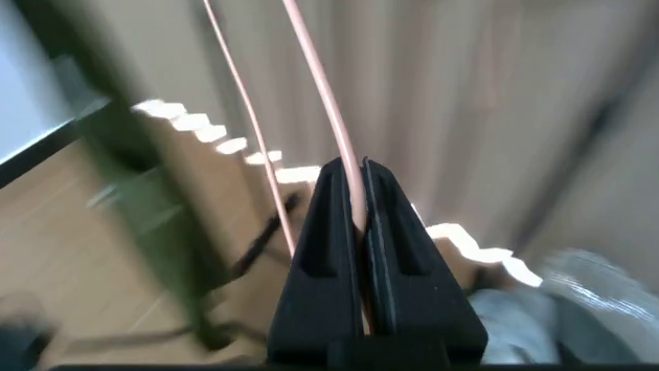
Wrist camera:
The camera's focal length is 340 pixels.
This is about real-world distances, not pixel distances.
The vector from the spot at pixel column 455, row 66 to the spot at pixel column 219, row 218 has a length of 0.971 m.
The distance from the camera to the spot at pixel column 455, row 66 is 0.811 m.
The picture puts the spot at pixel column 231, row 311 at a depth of 1.109 m.
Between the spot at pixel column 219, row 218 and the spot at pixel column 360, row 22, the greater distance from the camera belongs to the spot at pixel column 219, row 218.
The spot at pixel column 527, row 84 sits 0.767 m from the camera.
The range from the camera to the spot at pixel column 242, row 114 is 1.304 m.
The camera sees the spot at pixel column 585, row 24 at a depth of 0.641 m.
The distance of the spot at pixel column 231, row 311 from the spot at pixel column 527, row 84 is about 1.058 m.
